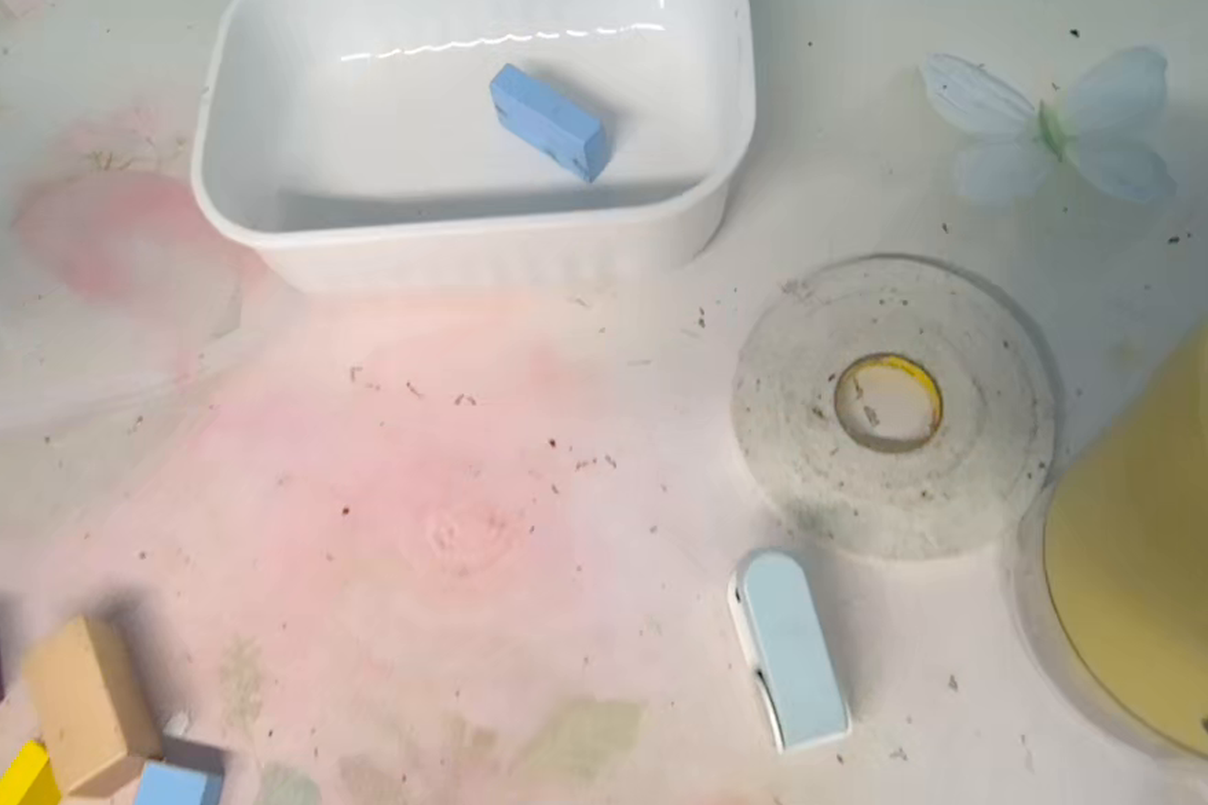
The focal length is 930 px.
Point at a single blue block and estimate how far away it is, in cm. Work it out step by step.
Position in the image: (549, 123)
Edges: (491, 80), (607, 162)
Apparent size = √((607 - 491)² + (162 - 80)²) = 142 px
Actual size ≈ 7.0 cm
Distance = focal length · actual size / apparent size = 930 · 7.0 / 142 = 45.8 cm
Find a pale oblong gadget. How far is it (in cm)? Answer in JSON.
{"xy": [790, 652], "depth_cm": 32.1}
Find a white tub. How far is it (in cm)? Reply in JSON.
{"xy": [453, 240], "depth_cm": 39.2}
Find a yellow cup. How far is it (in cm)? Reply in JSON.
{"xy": [1168, 563], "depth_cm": 23.5}
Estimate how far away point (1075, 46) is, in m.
0.44
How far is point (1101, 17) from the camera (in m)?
0.45
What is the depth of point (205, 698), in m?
0.39
